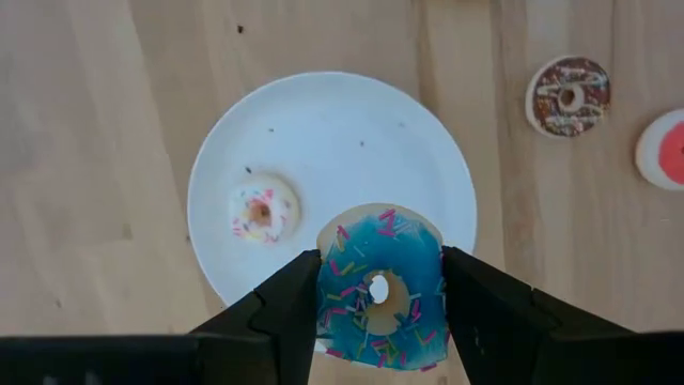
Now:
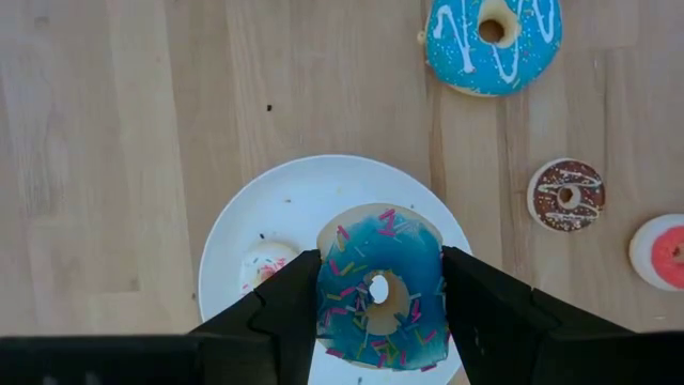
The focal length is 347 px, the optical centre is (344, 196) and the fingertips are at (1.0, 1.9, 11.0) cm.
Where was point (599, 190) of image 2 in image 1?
[604, 87]
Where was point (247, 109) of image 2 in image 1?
[216, 32]
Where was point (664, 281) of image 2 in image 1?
[671, 181]
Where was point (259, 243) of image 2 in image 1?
[245, 176]
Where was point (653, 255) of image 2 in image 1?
[661, 153]
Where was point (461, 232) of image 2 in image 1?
[457, 150]
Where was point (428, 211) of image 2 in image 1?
[421, 131]
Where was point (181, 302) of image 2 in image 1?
[176, 246]
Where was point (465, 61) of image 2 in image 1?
out of view
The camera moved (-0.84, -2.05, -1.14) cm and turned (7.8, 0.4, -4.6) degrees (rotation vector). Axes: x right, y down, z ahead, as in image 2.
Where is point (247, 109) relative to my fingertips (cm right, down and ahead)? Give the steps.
Same point in image 1: (216, 32)
Lens distortion: small
Without the rotation = (216, 32) rotated by (-7.8, -0.4, 4.6) degrees = (231, 77)
Shift in y = 77 - 109 = -32 px
Pixels from centre = 77 - 196 = -119 px
Depth = (focal length * move down - pixels from centre * move ahead) / shift = (347 * (-2.05) - (-119) * (-1.14)) / (-32) = (-711.35 - 135.66) / (-32) = -847.01 / (-32) = 26.5 cm
Right of the camera = (x - centre x) * depth / focal length = (247 - 344) * 26.5 / 347 = -7.4 cm
Down from the camera = (y - centre y) * depth / focal length = (109 - 196) * 26.5 / 347 = -6.6 cm
From the fingertips = (right, down, depth) - fingertips = (-7.4, -6.6, 26.5) - (1.0, 1.9, 11.0) = (-8.4, -8.5, 15.5) cm
Between the fingers? no
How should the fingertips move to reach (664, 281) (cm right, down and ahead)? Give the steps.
Same point in image 1: (671, 181)
Lens distortion: small, but the point shifts too little to triangulate reliably
Depth: about 22.1 cm
Right of the camera: about 20.6 cm
Down from the camera: about 5.5 cm
From the fingertips = (right, down, depth) - fingertips = (20.6, 5.5, 22.1) - (1.0, 1.9, 11.0) = (19.6, 3.6, 11.1) cm
Between the fingers? no
